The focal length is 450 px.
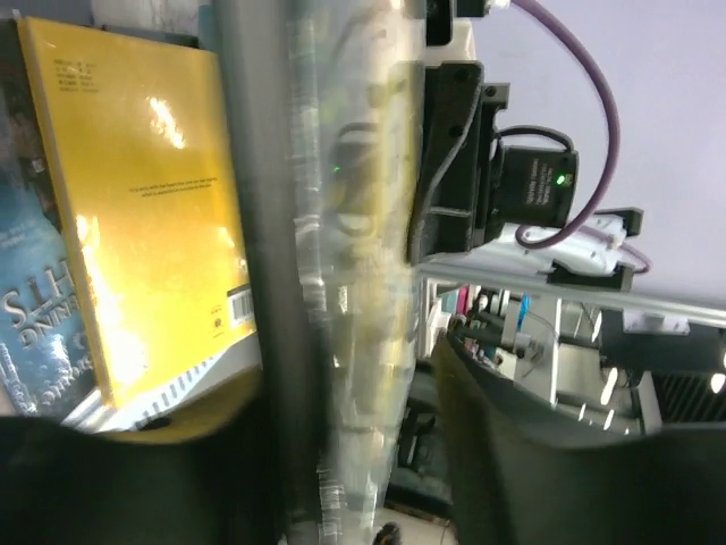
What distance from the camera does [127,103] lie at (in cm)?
25.8

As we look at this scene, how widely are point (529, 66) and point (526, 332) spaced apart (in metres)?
0.614

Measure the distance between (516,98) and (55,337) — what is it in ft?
2.275

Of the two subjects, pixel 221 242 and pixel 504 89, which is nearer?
pixel 504 89

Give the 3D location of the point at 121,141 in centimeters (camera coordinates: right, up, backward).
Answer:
(-14.5, 7.8, -25.8)

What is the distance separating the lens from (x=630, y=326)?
3.064ft

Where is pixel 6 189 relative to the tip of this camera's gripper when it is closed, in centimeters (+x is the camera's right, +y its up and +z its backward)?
(-17.3, 6.0, -6.2)

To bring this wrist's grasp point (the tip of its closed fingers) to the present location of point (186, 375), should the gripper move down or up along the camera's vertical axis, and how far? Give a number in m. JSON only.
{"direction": "down", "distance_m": 0.079}

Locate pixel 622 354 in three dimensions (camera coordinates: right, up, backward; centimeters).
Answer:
(53.5, -17.0, -93.3)

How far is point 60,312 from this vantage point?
0.799 feet

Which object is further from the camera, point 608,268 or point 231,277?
point 608,268

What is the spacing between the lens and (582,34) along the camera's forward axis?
0.630 meters

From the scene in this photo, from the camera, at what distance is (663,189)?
69.5 centimetres

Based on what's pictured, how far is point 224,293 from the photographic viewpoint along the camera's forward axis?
13.51 inches

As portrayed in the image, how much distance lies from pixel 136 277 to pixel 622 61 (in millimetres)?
692

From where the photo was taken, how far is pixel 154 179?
0.915 ft

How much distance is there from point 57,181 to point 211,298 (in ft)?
0.421

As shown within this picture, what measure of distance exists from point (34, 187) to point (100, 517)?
0.246m

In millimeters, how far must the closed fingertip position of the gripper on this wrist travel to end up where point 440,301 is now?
1470

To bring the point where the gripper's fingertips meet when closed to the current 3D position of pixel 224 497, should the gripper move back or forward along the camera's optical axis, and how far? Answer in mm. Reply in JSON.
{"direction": "back", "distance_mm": 85}

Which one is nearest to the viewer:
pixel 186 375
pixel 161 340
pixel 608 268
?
pixel 161 340

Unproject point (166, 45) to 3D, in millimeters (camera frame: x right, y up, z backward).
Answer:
(-128, 143, -276)

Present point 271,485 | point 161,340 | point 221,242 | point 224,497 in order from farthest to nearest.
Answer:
point 221,242 → point 161,340 → point 271,485 → point 224,497

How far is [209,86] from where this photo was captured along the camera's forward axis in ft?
1.013

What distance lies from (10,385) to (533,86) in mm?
729

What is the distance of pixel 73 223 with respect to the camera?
241 millimetres

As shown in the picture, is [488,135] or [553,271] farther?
[553,271]
